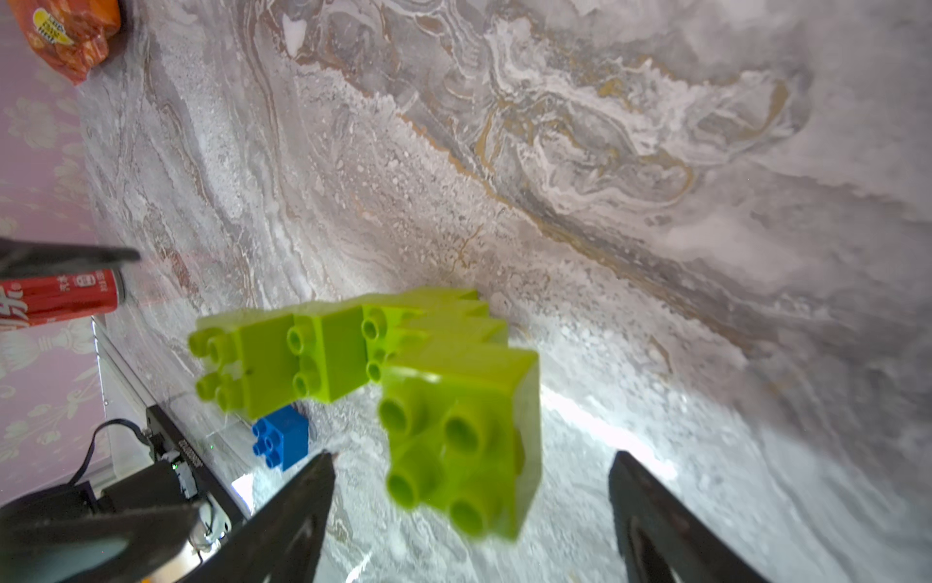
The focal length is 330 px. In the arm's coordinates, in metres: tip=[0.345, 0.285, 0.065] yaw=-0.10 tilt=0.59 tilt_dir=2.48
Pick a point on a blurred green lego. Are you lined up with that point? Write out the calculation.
Blurred green lego: pixel (454, 430)
Going straight down, the gripper lands at: (532, 390)
Error right in the image ≈ 0.012 m, after correcting for the viewing angle (in raw pixels, the point is left of the landing spot)
Error up in the image ≈ 0.030 m, after correcting for the viewing angle (in raw pixels, the point is below the landing spot)
Image right, in the arm's axes = (cos(yaw), sin(yaw)) = (cos(-0.10), sin(-0.10)) = (0.995, -0.100)
Image up, in the arm's axes = (-sin(yaw), cos(yaw)) = (0.100, 0.995)
Move = error right × image right + error up × image up = 0.012 × (0.995, -0.100) + 0.030 × (0.100, 0.995) = (0.015, 0.029) m
Goal = tip + move = (0.345, 0.285) + (0.015, 0.029) = (0.360, 0.314) m
Distance to move = √(0.015² + 0.029²) = 0.033 m
Lined up (within 0.02 m)? 0.033 ≥ 0.02, so no
